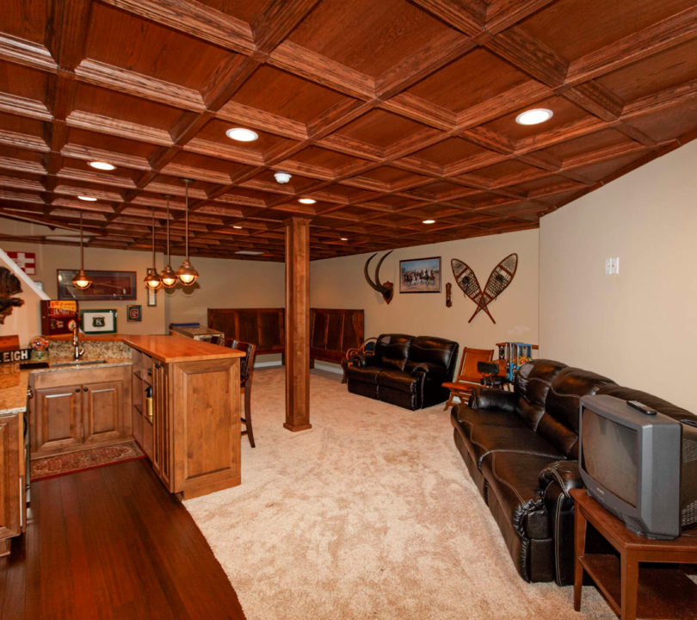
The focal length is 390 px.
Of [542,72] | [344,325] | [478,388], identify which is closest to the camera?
[542,72]

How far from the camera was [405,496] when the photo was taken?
10.2ft

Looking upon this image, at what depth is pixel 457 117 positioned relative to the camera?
7.64 feet

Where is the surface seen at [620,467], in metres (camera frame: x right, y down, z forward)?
(1.19, 0.69, 1.69)

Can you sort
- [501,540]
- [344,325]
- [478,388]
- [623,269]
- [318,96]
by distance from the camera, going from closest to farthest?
[318,96]
[501,540]
[623,269]
[478,388]
[344,325]

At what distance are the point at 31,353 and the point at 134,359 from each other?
1.04m

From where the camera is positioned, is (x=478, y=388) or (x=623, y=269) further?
(x=478, y=388)

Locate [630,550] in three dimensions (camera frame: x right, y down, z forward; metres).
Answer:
(1.12, 0.96, 1.54)

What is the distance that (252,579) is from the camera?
84.7 inches

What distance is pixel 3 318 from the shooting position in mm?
3818

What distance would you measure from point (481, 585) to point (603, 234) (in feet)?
9.38

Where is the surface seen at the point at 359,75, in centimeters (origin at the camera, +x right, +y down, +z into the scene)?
(5, -116, 191)

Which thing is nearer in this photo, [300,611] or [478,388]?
[300,611]

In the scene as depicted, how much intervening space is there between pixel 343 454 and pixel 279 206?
8.87 ft

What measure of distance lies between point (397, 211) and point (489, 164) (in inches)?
62.5

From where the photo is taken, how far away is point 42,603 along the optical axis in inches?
77.5

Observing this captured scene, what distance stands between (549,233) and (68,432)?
18.1ft

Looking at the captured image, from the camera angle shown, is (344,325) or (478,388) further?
(344,325)

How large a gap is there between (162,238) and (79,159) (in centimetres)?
368

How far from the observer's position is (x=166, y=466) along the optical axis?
3059 millimetres

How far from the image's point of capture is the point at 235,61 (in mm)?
1741

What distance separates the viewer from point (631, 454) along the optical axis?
5.36 feet

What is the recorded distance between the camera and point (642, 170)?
281 cm
